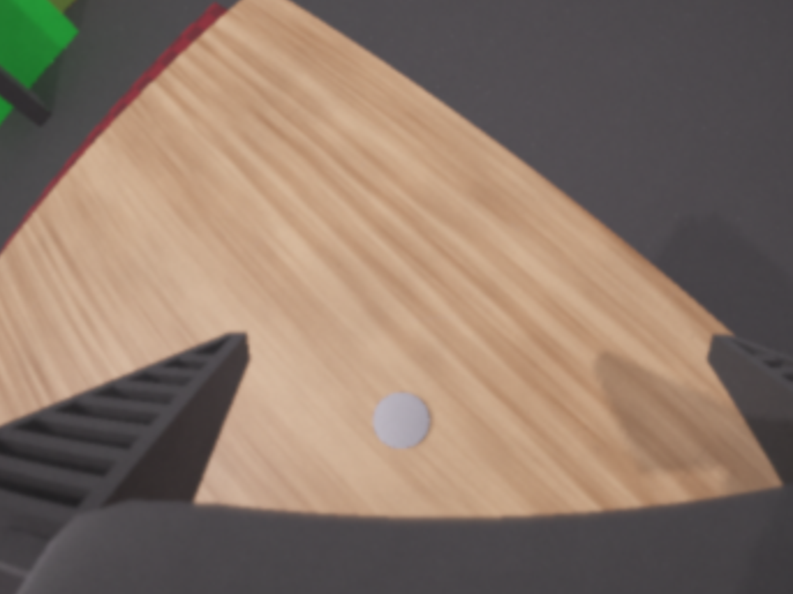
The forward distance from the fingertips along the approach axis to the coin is eight centimetres.
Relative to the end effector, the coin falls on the left.
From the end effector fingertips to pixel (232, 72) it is twenty-three centimetres.
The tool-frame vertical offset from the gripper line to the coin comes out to seven centimetres down.
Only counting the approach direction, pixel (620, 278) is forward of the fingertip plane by ten centimetres.
